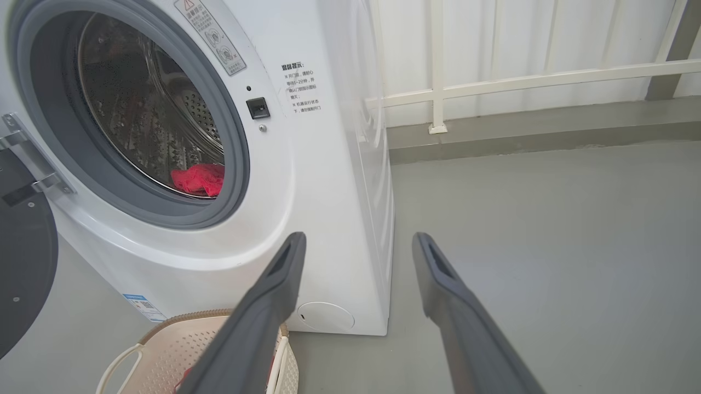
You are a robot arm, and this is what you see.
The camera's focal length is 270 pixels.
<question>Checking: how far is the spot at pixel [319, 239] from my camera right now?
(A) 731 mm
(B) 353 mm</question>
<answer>B</answer>
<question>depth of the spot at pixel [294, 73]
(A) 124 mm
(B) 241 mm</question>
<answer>B</answer>
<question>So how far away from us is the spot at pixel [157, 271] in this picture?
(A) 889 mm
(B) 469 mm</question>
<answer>B</answer>
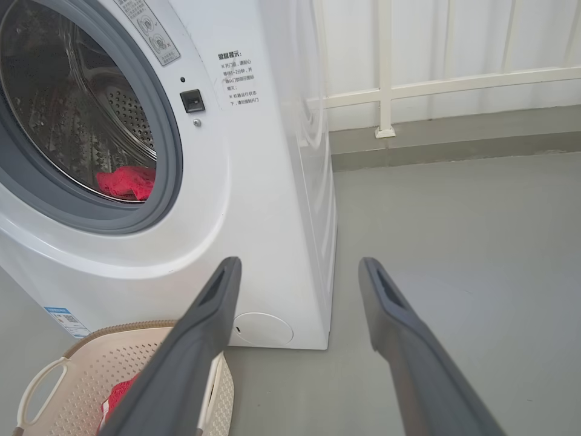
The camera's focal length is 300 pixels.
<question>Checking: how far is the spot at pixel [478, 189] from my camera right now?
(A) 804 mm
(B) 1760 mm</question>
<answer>A</answer>
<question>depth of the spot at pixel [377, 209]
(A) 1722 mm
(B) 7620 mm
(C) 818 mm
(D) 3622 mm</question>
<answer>C</answer>
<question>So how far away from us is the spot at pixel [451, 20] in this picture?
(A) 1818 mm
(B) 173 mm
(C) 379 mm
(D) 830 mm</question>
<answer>D</answer>
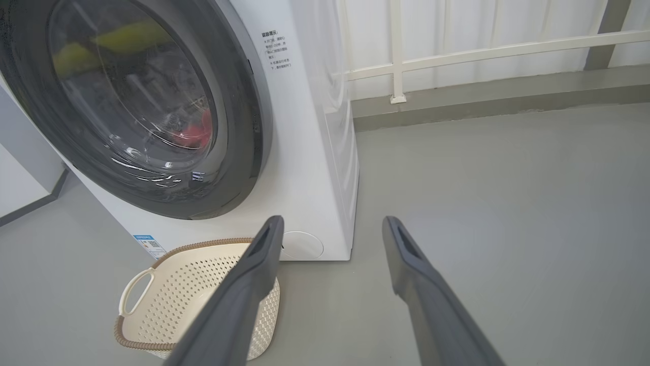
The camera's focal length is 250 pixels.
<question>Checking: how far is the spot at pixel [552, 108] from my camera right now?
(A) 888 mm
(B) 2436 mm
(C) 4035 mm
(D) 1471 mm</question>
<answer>A</answer>
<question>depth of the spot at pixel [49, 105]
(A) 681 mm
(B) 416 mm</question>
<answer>B</answer>
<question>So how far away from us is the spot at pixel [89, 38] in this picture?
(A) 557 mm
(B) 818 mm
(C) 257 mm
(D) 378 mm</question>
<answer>D</answer>
